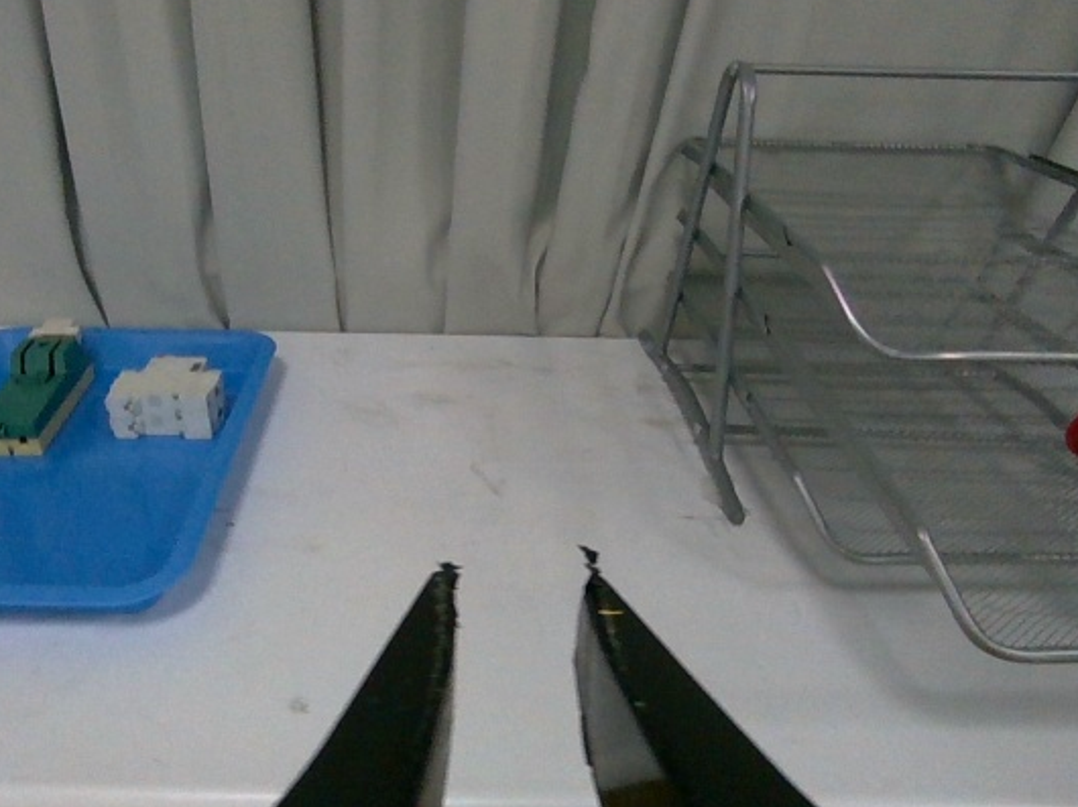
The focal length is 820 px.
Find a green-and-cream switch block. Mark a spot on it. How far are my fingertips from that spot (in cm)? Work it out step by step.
Where the fingertips would meet: pixel (503, 573), depth ≈ 10.2 cm
Green-and-cream switch block: pixel (35, 387), depth ≈ 59.7 cm
Forward = object depth - fingertip depth = 59.7 - 10.2 = 49.5 cm
Right of the fingertips ≈ -30.2 cm
Down from the fingertips ≈ -3.2 cm
Distance = √(forward² + right² + down²) = √(49.5² + (-30.2)² + (-3.2)²) = 58.1 cm
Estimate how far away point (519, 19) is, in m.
0.59
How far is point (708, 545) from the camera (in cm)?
50.9
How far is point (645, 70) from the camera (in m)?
0.62
